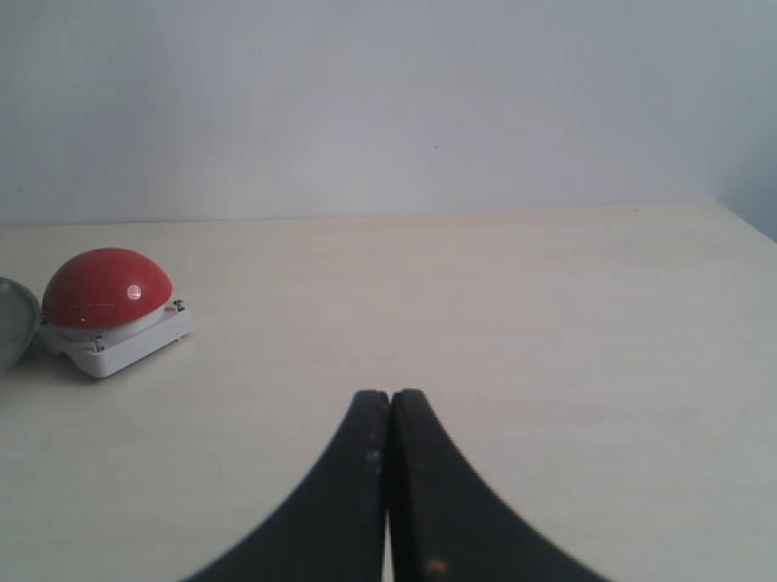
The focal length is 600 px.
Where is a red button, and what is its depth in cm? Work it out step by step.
Pixel: (103, 287)
Endpoints: (77, 254), (134, 363)
Span in pixels = sqrt((134 - 77)^2 + (363 - 254)^2) = 123 px
Real span: about 9.4 cm
Distance = focal length * real span / span in pixels = 600 * 9.4 / 123 = 45.9 cm
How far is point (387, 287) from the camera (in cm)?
55.4
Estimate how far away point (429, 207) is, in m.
0.702
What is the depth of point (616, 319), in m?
0.505
